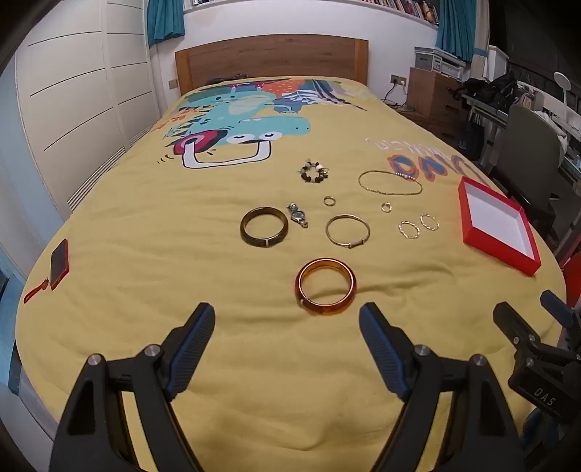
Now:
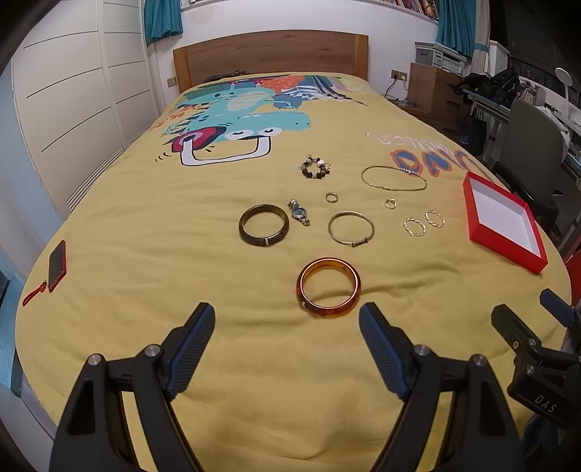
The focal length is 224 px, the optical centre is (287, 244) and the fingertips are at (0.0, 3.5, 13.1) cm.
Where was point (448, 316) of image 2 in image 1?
[441, 315]
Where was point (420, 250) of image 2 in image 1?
[414, 252]
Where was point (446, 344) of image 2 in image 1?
[439, 341]
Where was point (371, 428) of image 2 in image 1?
[367, 420]
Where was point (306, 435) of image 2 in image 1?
[304, 426]
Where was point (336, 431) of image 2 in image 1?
[333, 422]
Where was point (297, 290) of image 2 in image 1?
[296, 288]
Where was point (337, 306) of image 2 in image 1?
[333, 304]
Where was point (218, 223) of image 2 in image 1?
[220, 223]
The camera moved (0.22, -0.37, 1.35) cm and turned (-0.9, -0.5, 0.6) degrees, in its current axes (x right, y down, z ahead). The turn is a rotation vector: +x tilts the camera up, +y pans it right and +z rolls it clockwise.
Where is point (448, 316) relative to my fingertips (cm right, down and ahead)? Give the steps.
Match in image 1: (441, 315)
Lens distortion: too large to triangulate
Depth by eye: about 20.5 cm
Right of the camera: about 19.1 cm
Down from the camera: about 8.6 cm
Offset = (right, down, depth) - fingertips = (19.1, 8.6, 20.5) - (0.0, 3.5, 13.1) = (19.1, 5.1, 7.4) cm
Between the fingers? no
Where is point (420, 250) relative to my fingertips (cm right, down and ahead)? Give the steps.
Match in image 1: (414, 252)
Lens distortion: too large to triangulate
Depth by eye: about 27.9 cm
Right of the camera: about 18.9 cm
Down from the camera: about 0.8 cm
Offset = (right, down, depth) - fingertips = (18.9, 0.8, 27.9) - (0.0, 3.5, 13.1) = (18.9, -2.7, 14.8) cm
Between the fingers? no
